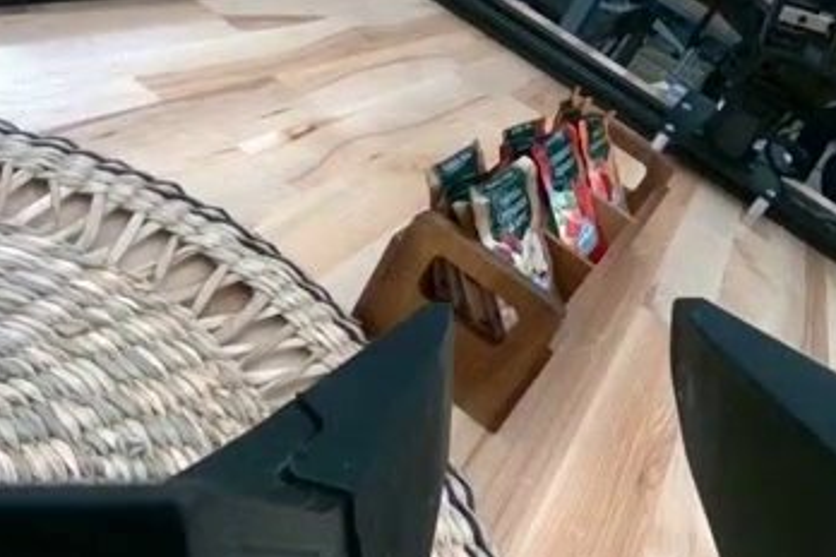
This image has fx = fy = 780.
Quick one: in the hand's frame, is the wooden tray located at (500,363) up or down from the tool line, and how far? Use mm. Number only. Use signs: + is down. 109
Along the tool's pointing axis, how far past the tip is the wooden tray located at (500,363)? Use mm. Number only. 172
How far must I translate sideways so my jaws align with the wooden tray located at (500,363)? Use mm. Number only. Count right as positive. -9
